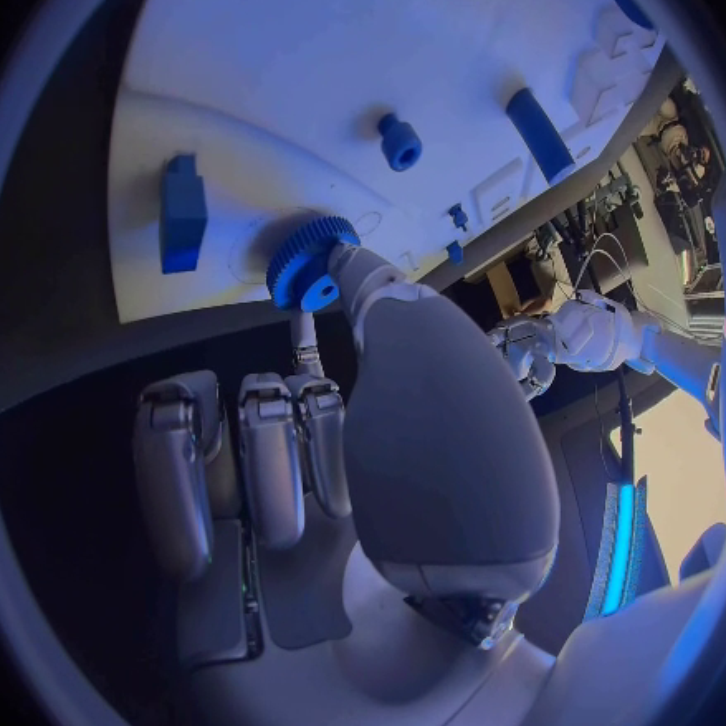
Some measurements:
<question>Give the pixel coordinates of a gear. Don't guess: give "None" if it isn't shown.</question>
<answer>(311, 263)</answer>
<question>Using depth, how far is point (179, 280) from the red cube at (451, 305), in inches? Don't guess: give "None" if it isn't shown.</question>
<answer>None</answer>
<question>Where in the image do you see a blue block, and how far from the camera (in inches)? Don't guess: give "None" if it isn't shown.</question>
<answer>(186, 210), 1.8 in</answer>
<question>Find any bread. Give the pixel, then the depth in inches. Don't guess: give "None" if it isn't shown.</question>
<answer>None</answer>
